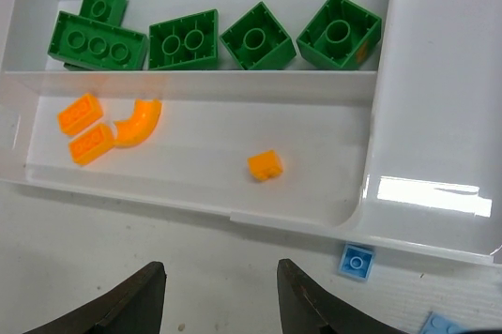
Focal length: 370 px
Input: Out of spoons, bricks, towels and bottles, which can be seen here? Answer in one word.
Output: Bricks
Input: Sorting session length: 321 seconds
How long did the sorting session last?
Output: The sorting session lasted 321 seconds.
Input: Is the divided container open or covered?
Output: Open, with no lid on
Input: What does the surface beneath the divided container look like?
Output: It is a pale, whitish flat surface with a few small marks on it.
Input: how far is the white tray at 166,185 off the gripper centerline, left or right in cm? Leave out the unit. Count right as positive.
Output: -3.9
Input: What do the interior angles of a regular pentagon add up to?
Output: They add up to 540 degrees.
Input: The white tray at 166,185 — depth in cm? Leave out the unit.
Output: 24.8
